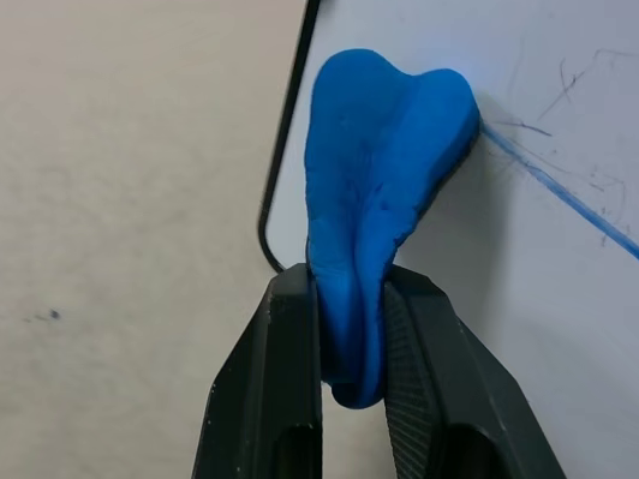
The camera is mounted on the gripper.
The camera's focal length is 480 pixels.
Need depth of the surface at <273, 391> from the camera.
6.2 centimetres
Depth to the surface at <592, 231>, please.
9.5 centimetres
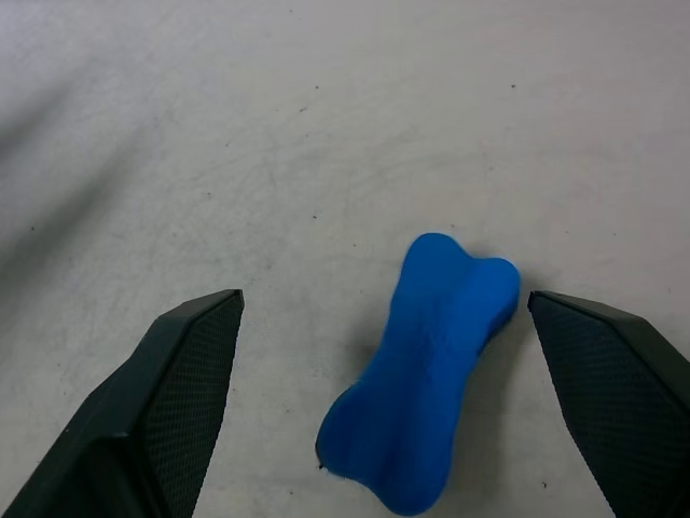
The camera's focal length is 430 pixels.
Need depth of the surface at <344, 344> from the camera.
13.5 centimetres
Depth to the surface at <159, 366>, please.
6.5 centimetres
